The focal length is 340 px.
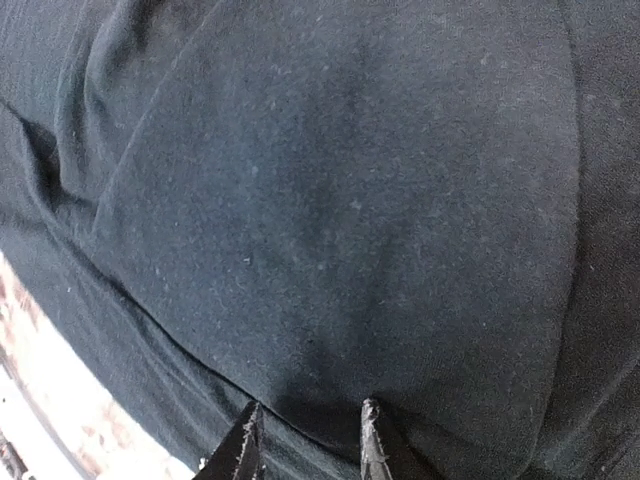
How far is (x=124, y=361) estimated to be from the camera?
0.490 feet

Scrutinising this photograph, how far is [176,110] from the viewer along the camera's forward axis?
110 millimetres

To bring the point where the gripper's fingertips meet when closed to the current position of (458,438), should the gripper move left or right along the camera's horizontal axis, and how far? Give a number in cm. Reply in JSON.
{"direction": "right", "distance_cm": 4.3}

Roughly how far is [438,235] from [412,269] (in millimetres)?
11

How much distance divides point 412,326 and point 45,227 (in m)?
0.217

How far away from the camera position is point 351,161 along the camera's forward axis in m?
0.089

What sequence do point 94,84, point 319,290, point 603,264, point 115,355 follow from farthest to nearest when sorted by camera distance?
point 115,355 → point 94,84 → point 319,290 → point 603,264

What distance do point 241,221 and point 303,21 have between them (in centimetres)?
6.4

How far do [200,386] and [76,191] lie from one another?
115mm

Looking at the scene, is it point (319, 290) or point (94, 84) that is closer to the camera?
point (319, 290)

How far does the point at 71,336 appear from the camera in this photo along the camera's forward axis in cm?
17.4

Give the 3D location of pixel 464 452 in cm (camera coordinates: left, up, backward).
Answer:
(-4.6, -6.4, -8.2)

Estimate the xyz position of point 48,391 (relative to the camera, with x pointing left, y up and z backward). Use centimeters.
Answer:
(24.3, -13.9, -23.0)

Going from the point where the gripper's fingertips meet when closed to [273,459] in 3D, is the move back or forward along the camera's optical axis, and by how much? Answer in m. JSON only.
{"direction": "forward", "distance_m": 0.018}

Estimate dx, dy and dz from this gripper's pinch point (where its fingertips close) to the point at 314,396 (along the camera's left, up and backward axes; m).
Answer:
(-0.001, 0.001, -0.010)

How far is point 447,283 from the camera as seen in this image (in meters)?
0.082

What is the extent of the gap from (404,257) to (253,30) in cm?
8.2

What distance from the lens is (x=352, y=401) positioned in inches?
3.86

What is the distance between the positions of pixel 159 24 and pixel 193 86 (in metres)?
0.036

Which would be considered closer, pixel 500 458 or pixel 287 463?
pixel 500 458

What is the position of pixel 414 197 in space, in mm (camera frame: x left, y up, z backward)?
(-26, 11, -83)

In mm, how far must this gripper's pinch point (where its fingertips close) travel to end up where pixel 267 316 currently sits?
34

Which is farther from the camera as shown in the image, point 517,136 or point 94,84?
point 94,84

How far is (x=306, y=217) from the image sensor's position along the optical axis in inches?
3.81

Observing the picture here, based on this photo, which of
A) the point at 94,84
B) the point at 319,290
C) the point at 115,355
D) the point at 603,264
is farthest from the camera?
the point at 115,355

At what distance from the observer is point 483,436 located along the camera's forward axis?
0.081m

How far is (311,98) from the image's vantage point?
89 millimetres
